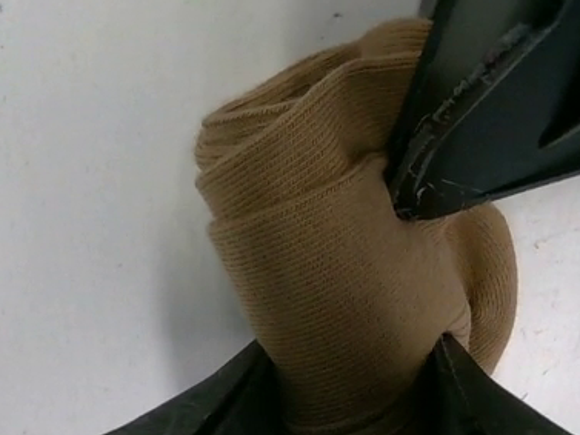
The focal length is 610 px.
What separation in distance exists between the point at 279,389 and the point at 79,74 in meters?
0.074

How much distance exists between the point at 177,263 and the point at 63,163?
32 millimetres

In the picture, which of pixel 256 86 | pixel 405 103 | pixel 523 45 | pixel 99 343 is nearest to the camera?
pixel 523 45

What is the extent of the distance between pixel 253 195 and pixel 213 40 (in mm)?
39

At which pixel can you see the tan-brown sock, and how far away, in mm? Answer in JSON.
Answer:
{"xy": [343, 298], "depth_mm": 115}

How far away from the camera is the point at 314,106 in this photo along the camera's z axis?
0.108 metres

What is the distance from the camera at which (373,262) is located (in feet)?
0.379

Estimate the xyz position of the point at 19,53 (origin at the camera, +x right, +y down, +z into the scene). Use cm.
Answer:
(-5.1, -3.1, 12.6)

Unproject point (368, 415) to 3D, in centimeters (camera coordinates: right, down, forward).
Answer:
(1.6, 4.1, 12.2)

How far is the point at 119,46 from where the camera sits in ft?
0.420

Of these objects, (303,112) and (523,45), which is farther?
(303,112)

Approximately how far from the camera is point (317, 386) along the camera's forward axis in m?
0.121

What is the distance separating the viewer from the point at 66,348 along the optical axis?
0.149 metres

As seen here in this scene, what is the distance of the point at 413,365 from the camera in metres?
0.123

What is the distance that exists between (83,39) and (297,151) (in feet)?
0.165

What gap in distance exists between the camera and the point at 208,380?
0.359 feet

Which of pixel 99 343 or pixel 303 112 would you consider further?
pixel 99 343

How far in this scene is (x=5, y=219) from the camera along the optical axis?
0.137 meters
